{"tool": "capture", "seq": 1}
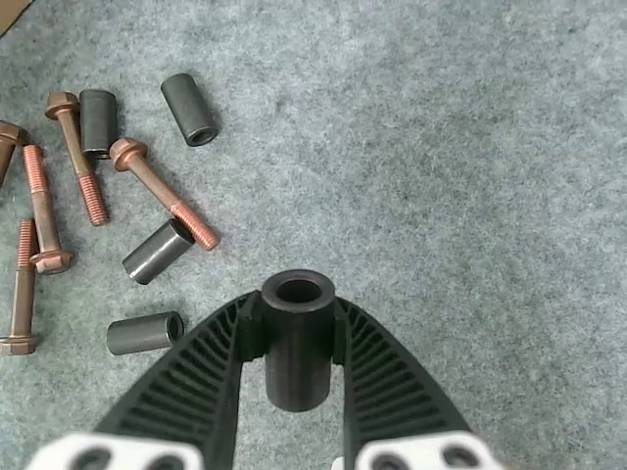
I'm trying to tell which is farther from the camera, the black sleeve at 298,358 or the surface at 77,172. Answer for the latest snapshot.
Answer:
The surface at 77,172.
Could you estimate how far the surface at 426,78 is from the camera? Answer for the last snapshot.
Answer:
226 millimetres.
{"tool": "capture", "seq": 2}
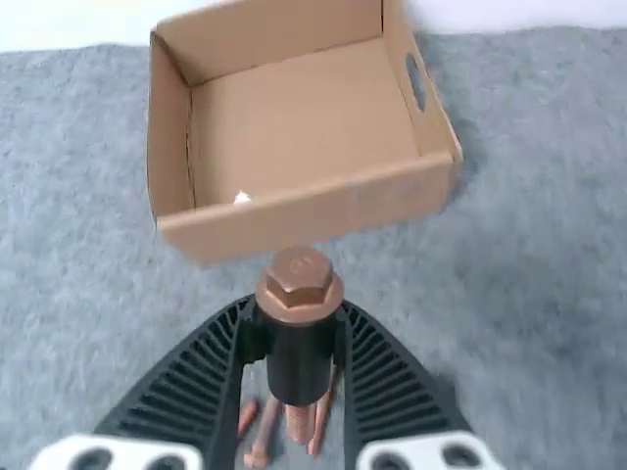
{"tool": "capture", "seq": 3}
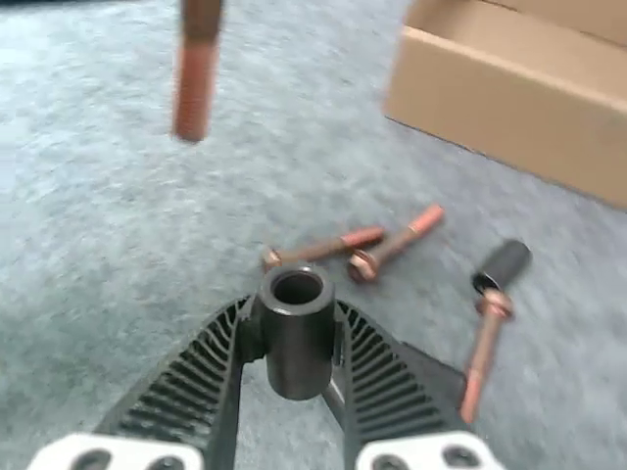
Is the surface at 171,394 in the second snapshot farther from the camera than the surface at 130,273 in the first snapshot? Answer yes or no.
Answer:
No.
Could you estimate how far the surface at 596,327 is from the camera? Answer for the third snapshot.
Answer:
249 millimetres.
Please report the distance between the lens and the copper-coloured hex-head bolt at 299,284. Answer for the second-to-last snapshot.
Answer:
109 millimetres.
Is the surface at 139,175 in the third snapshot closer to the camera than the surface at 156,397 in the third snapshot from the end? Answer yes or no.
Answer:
No.
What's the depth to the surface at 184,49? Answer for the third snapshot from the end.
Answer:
248 millimetres.
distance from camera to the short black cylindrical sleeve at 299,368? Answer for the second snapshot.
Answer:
123 millimetres.
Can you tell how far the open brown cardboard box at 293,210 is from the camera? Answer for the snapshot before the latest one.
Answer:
274 millimetres.
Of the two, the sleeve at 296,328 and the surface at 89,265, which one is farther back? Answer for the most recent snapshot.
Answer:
The surface at 89,265.
